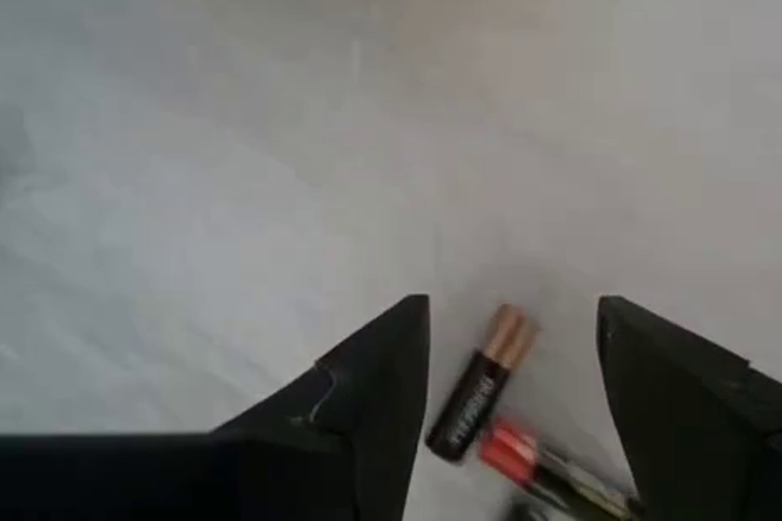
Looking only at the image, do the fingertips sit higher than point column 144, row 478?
yes
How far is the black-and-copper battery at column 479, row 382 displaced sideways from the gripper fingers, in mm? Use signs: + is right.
-6
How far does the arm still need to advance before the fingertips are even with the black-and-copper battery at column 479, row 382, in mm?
41
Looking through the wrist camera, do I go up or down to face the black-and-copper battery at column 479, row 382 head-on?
down
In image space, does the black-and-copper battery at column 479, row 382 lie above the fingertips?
no
